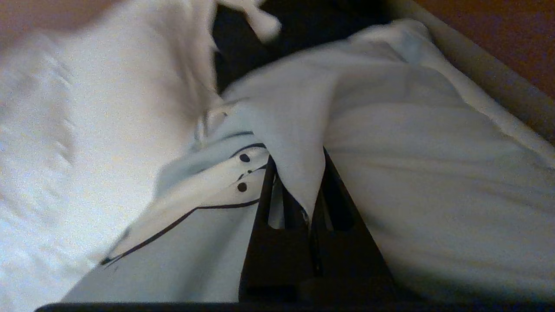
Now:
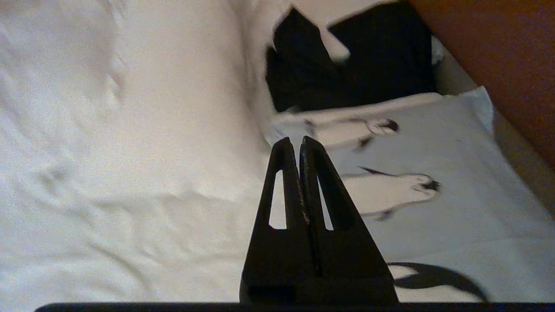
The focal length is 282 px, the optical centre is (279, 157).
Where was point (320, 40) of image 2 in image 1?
[248, 25]
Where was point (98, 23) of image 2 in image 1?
[52, 95]
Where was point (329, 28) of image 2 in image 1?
[260, 6]
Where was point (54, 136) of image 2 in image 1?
[42, 209]
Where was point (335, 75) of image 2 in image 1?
[269, 53]
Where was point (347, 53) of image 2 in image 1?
[276, 25]
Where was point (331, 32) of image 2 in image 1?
[261, 10]
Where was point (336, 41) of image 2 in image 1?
[266, 17]
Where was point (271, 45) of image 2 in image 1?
[213, 48]
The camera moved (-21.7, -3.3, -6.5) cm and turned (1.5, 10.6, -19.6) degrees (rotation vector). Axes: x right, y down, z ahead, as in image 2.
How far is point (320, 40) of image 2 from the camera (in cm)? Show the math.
Same point in image 1: (248, 25)
Lens distortion: small
With the camera's turn undone = (248, 25) rotated by (-1.5, -10.6, 19.6) degrees = (242, 19)
Parallax in x = 242 - 320 = -78 px
Pixels from centre = 242 - 279 = -37 px
Depth = (focal length · move right - pixels from centre · move ahead) / parallax = (282 · (-21.7) - (-37) · (-6.5)) / (-78) = (-6119.4 - 240.5) / (-78) = -6359.9 / (-78) = 81.5 cm
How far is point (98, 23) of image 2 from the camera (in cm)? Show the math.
Same point in image 1: (52, 95)
Lens distortion: small
With the camera's turn undone = (52, 95) rotated by (-1.5, -10.6, 19.6) degrees = (-4, -3)
Parallax in x = -4 - 98 = -102 px
Pixels from centre = -4 - 279 = -283 px
Depth = (focal length · move right - pixels from centre · move ahead) / parallax = (282 · (-21.7) - (-283) · (-6.5)) / (-102) = (-6119.4 - 1839.5) / (-102) = -7958.9 / (-102) = 78.0 cm
